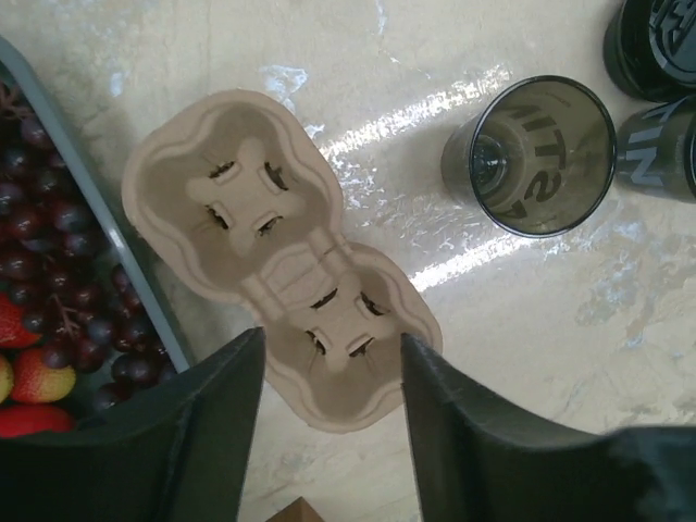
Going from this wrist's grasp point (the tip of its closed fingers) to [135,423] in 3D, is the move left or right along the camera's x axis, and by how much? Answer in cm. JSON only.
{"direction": "left", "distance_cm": 2.7}

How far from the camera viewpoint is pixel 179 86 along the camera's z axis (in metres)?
0.29

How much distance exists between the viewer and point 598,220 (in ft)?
1.14

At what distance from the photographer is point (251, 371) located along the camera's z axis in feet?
0.40

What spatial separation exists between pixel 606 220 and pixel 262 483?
0.36 metres

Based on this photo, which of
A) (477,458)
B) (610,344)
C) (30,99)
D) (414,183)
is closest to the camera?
(477,458)

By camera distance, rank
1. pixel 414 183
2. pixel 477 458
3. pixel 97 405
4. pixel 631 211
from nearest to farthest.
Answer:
1. pixel 477 458
2. pixel 97 405
3. pixel 414 183
4. pixel 631 211

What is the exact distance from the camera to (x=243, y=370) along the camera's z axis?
109mm

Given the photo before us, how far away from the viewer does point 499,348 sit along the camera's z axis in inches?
14.17

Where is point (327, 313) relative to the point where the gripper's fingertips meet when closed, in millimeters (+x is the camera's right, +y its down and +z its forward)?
(-11, 11, 154)

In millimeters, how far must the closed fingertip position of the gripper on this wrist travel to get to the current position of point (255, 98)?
145

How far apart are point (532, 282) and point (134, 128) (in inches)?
12.80

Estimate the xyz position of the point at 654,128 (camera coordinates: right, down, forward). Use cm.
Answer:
(20.1, -9.1, 28.1)

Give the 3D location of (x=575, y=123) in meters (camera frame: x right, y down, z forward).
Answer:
(0.130, -0.083, 0.248)

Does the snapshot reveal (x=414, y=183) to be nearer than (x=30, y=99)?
No

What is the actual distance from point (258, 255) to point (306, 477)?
213mm

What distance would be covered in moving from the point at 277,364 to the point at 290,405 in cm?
2.7

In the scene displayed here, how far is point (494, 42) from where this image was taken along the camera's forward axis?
31.0cm

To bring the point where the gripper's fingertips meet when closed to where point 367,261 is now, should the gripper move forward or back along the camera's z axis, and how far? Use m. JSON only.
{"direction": "forward", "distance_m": 0.101}

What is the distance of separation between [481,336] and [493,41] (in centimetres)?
22.9

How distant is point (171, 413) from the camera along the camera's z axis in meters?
0.07

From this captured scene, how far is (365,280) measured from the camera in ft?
0.91

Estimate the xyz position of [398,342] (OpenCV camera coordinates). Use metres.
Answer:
(0.030, 0.053, 0.289)

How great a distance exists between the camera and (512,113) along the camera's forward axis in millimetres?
265

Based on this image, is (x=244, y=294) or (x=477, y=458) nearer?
(x=477, y=458)

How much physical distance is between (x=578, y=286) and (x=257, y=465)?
311 millimetres

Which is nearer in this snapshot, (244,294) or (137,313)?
(244,294)
